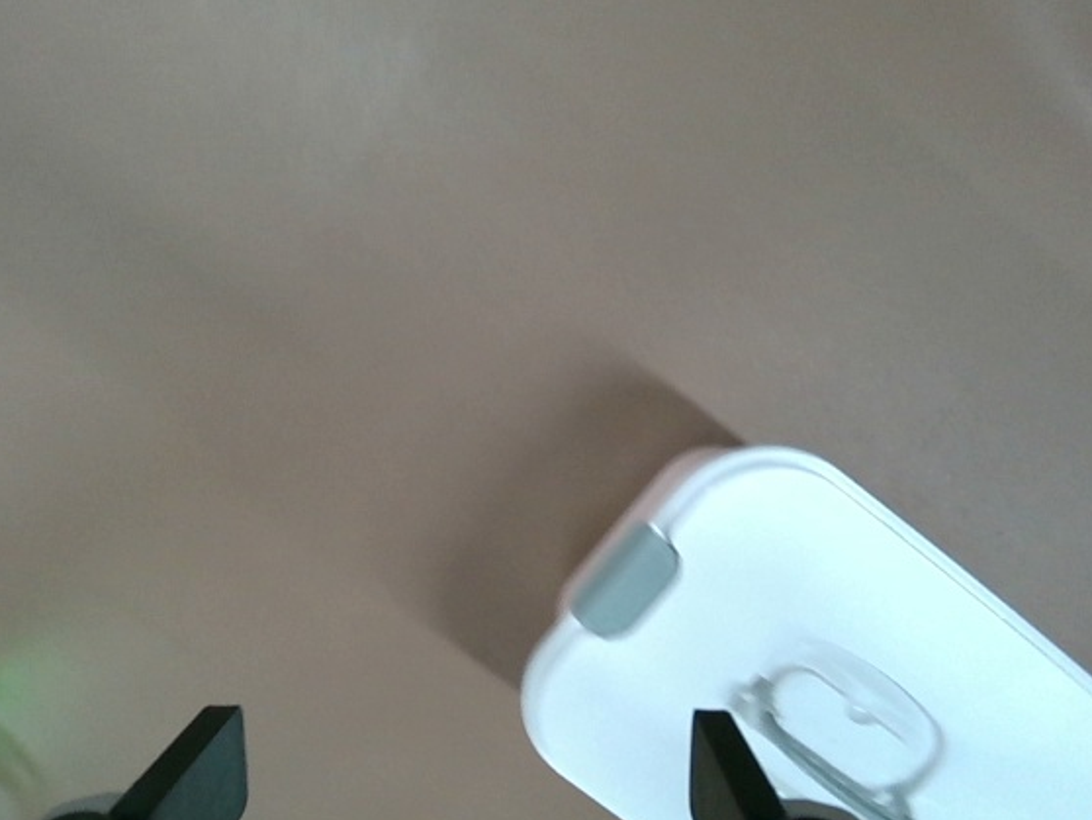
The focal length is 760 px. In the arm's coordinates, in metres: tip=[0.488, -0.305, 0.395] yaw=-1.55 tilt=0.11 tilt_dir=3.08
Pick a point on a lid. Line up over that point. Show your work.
Lid: pixel (758, 590)
Going straight down, the gripper lands at: (506, 440)
Error right in the picture ≈ 0.142 m
Error up in the picture ≈ -0.060 m
Picture right, in the arm's axes = (cos(yaw), sin(yaw)) = (cos(-1.55), sin(-1.55)) = (0.021, -1.000)
Picture up, in the arm's axes = (-sin(yaw), cos(yaw)) = (1.000, 0.021)
Move = error right * picture right + error up * picture up = 0.142 * (0.021, -1.000) + (-0.060) * (1.000, 0.021) = (-0.057, -0.143) m
Goal = tip + move = (0.488, -0.305) + (-0.057, -0.143) = (0.431, -0.448) m
Distance to move = sqrt((-0.057)^2 + (-0.143)^2) = 0.154 m
Lined up before moving (within 0.02 m)? 0.154 >= 0.02, so no
